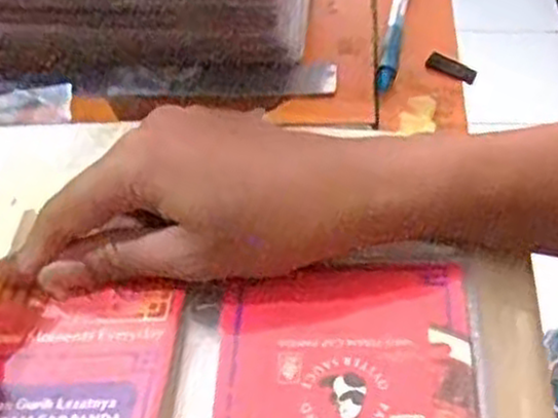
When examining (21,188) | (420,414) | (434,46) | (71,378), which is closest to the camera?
(420,414)

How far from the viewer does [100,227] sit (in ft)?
1.15

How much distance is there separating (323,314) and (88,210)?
10.8 centimetres

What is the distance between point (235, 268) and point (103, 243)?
5.9 centimetres

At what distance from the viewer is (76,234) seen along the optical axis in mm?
353

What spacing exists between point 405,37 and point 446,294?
197 millimetres

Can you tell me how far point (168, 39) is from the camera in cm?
46.1

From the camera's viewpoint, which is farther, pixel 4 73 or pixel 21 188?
pixel 4 73

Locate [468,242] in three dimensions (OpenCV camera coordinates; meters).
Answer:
(0.090, 0.016, 0.373)

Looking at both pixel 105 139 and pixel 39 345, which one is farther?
pixel 105 139

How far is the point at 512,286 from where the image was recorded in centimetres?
37.1

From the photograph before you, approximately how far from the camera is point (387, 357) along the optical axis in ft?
1.07

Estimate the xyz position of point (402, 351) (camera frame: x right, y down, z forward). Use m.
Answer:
(0.051, 0.059, 0.327)

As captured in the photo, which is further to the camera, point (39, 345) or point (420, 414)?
point (39, 345)

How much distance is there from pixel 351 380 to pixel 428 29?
0.813 feet

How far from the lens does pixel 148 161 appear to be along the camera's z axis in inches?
13.06

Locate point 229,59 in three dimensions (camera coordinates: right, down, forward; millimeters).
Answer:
(-27, -86, 464)

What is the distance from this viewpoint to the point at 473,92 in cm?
168.3

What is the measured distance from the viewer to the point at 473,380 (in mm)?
316

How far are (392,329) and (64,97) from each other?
0.23m

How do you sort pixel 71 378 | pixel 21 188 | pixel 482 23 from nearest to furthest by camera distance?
1. pixel 71 378
2. pixel 21 188
3. pixel 482 23

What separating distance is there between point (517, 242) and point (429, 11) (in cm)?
18.7

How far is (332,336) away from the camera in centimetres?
33.4
